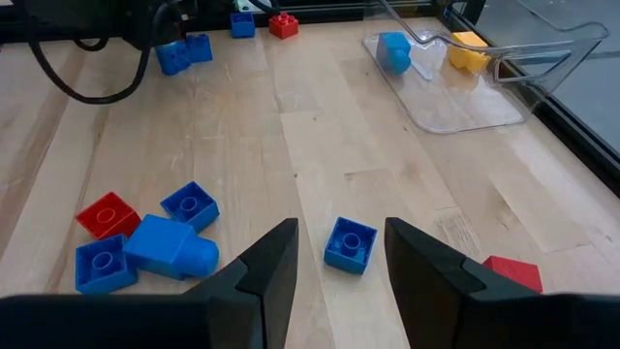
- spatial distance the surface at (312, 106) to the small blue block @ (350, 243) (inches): 7.4
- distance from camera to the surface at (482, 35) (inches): 17.9
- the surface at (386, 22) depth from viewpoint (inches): 20.2
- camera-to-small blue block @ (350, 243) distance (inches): 9.5
